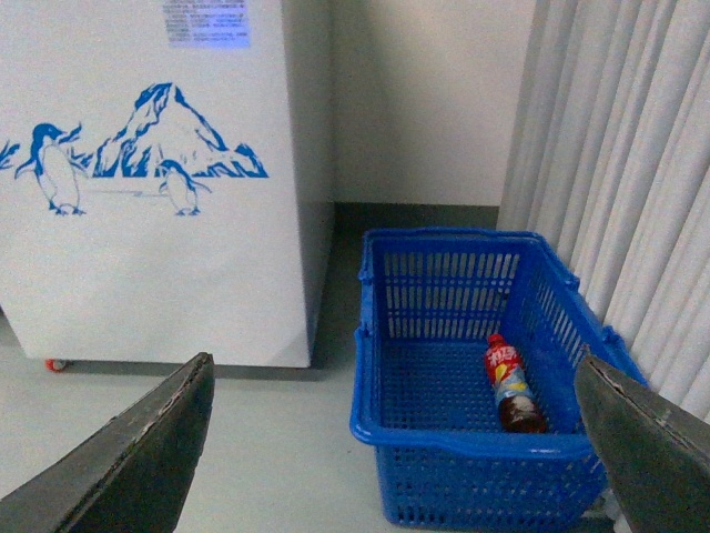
For this image, is pixel x=219, y=197 less than 40 cm away from the camera?
=> No
For this image, is pixel x=612, y=428 less than 4 cm away from the camera?
=> No
For this image, is pixel x=245, y=42 less than 40 cm away from the camera?
=> No
For this image, is pixel x=559, y=353 less than 40 cm away from the camera?
=> No
For this image, is pixel x=642, y=148 less than 80 cm away from the camera?
=> Yes
For this image, is pixel x=540, y=372 less than 100 cm away from the camera?
=> Yes
In this picture, how far from the camera is pixel x=505, y=374 in centimetres? Just the number.
=> 75.0
